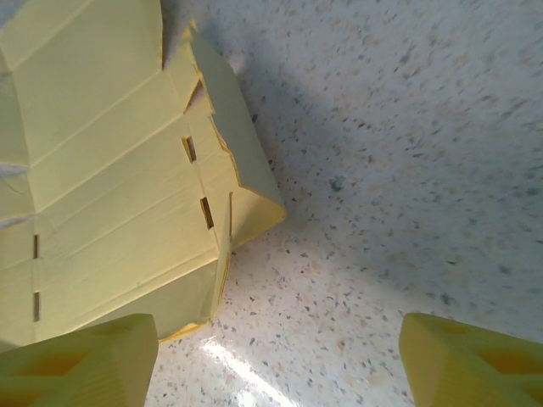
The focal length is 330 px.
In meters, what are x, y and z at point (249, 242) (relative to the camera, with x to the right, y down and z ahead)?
(-0.013, 0.020, 0.184)

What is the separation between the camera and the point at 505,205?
5.60 inches

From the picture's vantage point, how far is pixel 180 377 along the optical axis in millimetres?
188

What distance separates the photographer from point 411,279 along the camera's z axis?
0.151m

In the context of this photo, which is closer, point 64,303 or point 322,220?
point 322,220

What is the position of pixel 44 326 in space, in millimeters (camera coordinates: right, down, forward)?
(-152, 79, 219)

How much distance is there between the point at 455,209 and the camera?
14.9 centimetres

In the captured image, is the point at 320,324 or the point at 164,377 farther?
the point at 164,377

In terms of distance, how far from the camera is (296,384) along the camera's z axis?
0.537 ft

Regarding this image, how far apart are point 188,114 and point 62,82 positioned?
5.30 inches

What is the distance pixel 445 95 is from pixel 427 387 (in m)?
0.133

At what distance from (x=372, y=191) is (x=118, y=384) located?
0.132 meters

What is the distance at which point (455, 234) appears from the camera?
0.485ft

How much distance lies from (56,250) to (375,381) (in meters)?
0.228

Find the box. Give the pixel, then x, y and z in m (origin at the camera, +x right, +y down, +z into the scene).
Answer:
[111,170], at (-0.112, -0.026, 0.230)

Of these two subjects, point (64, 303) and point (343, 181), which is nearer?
point (343, 181)

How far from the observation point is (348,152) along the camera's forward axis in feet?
0.562

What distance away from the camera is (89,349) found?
0.232 feet
